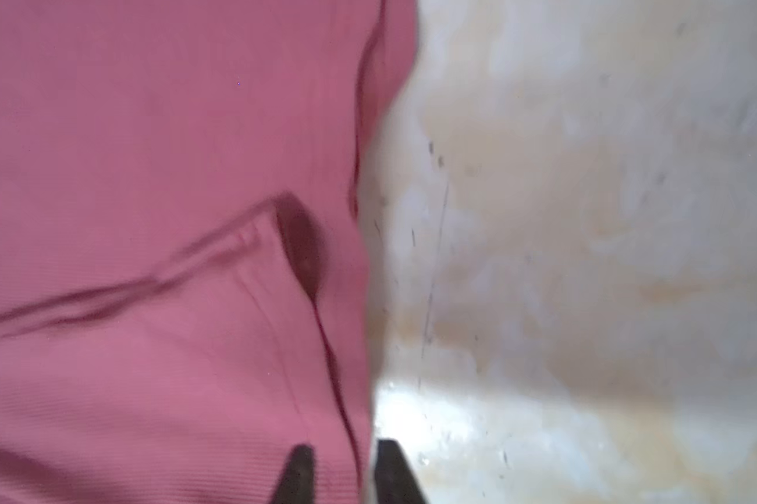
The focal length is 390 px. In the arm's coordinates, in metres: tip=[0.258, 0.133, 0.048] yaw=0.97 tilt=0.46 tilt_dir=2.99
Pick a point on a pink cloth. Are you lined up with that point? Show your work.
Pink cloth: pixel (79, 108)
Going straight down, the gripper lands at: (367, 397)
Offset right in the picture ≈ -0.110 m
Offset up in the picture ≈ 0.099 m
Picture right, in the arm's axes = (cos(yaw), sin(yaw)) = (cos(0.97), sin(0.97)) = (0.565, 0.825)
Picture up, in the arm's axes = (-sin(yaw), cos(yaw)) = (-0.825, 0.565)
Move = offset right * picture right + offset up * picture up = -0.110 * (0.565, 0.825) + 0.099 * (-0.825, 0.565) = (-0.144, -0.035) m
New position = tip + move = (0.258, 0.133) + (-0.144, -0.035) = (0.114, 0.098) m
Length of the move = sqrt((-0.144)^2 + (-0.035)^2) = 0.148 m
Lined up (within 0.02 m)? 0.148 >= 0.02, so no
